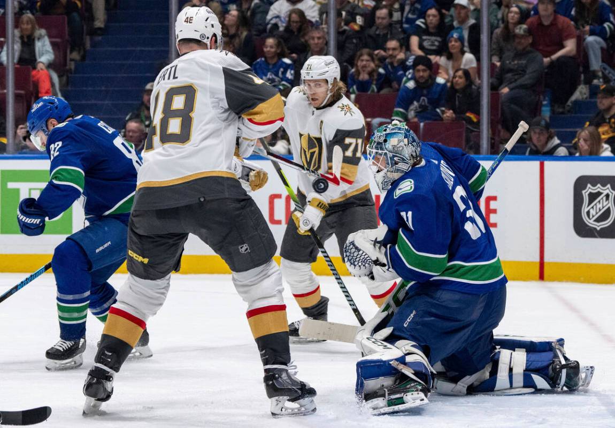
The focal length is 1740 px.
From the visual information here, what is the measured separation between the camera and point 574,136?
38.9 feet

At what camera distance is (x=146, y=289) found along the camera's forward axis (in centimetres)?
553

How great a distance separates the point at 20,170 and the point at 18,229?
16.3 inches

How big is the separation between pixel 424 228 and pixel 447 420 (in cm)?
59

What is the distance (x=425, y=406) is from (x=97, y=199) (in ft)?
6.55

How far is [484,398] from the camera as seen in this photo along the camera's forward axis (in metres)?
5.82

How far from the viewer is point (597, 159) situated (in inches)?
448

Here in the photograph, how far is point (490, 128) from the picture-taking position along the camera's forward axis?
1182 cm

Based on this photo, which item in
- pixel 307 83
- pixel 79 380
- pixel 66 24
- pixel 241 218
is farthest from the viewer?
pixel 66 24

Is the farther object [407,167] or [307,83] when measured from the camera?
[307,83]

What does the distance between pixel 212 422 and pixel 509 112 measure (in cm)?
699

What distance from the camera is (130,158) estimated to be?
278 inches

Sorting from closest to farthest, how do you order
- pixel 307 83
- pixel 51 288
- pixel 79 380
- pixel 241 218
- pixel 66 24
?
pixel 241 218 → pixel 79 380 → pixel 307 83 → pixel 51 288 → pixel 66 24

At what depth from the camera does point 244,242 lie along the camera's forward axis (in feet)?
17.5

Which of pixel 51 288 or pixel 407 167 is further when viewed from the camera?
pixel 51 288

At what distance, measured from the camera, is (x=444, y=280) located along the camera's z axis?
5589 mm

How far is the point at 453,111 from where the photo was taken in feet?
39.3

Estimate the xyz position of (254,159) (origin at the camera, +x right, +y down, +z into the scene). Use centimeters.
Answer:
(-38, -40, 1256)

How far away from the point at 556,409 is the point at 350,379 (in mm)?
1204

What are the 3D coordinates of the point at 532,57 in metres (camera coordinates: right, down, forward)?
(1.64, -1.14, 12.66)

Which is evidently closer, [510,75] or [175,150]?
[175,150]

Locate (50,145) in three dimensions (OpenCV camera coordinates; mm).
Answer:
(-994, -264, 6723)

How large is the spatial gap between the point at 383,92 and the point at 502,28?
976 millimetres
